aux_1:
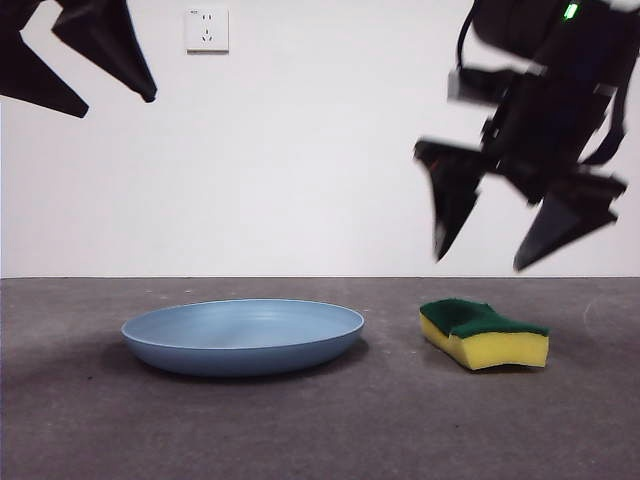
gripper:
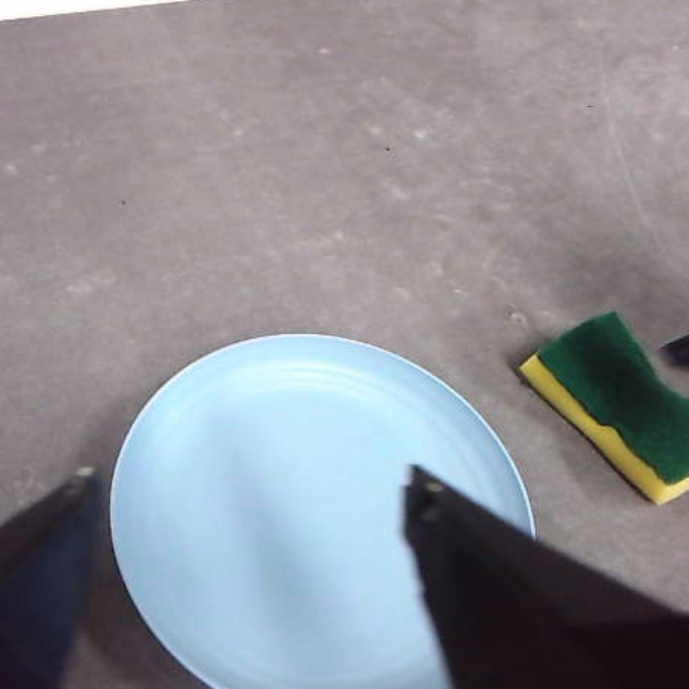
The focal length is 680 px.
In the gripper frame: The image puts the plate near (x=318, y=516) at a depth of 34.0 centimeters.
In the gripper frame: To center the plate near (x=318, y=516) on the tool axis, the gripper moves 3.3 centimeters right and 12.5 centimeters down.
